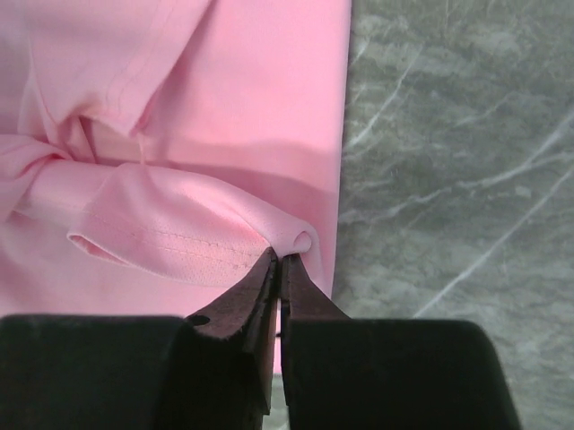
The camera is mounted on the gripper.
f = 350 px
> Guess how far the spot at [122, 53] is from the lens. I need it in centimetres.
around 16 cm
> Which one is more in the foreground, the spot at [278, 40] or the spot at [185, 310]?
the spot at [278, 40]
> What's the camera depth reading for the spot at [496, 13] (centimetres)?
around 15 cm
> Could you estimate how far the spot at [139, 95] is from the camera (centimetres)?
around 16 cm
